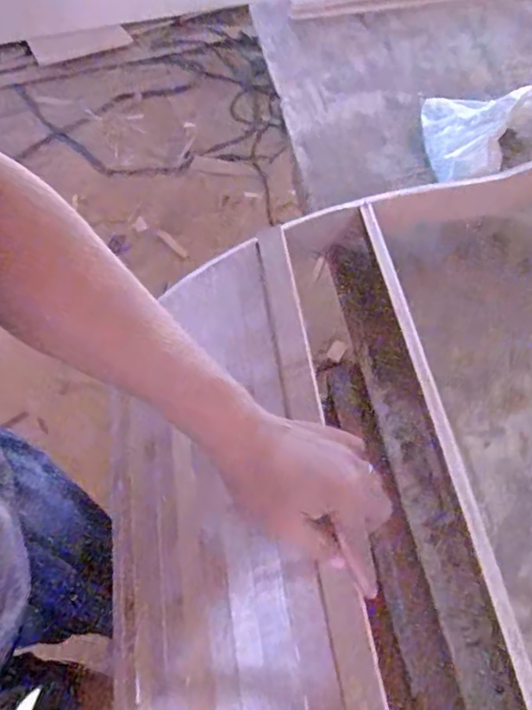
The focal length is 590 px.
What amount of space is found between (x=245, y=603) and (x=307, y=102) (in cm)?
63.6

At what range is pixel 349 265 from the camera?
61.4 centimetres

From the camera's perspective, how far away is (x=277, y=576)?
462 millimetres

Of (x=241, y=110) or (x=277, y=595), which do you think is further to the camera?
(x=241, y=110)

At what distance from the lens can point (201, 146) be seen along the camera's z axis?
2.179 metres

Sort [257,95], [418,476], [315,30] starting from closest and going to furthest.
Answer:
1. [418,476]
2. [315,30]
3. [257,95]

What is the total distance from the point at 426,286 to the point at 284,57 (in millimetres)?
413

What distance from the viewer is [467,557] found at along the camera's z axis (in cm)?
46.3

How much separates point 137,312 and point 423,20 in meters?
0.701

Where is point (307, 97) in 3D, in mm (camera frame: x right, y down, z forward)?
(58, -360, 799)

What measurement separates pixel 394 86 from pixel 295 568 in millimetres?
653

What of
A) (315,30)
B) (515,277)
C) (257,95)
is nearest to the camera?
(515,277)

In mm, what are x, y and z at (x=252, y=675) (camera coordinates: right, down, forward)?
(-9, 236, 451)

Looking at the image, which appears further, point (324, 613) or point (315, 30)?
point (315, 30)

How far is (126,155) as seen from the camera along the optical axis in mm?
2220

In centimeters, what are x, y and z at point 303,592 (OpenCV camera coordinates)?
(2.9, 17.3, 44.3)

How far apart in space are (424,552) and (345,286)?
0.274 meters

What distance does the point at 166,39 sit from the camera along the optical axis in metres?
2.334

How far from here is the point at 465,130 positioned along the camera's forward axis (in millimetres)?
642

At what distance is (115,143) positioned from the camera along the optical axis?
221.8 cm

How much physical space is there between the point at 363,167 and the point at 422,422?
1.196ft

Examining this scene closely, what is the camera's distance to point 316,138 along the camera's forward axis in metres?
0.774

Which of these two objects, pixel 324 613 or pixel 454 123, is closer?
pixel 324 613
